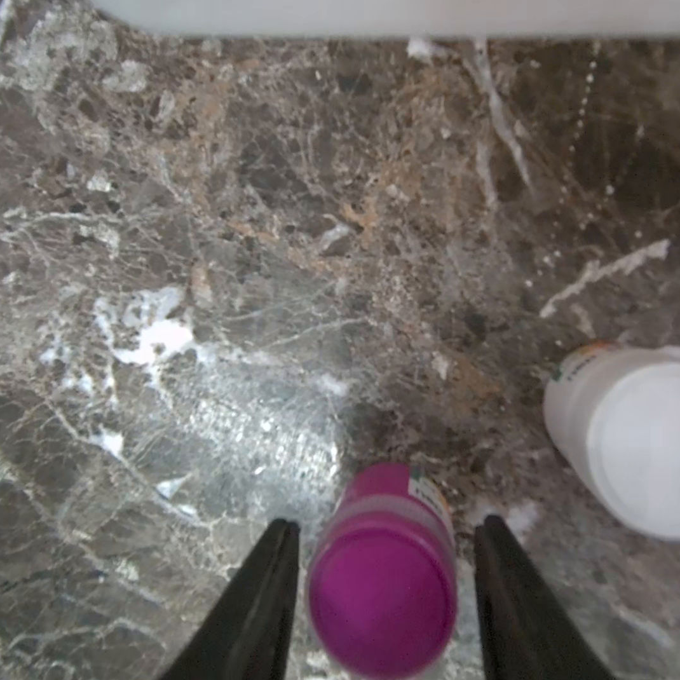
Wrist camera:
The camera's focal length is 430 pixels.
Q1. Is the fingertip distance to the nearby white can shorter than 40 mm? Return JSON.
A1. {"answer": false}

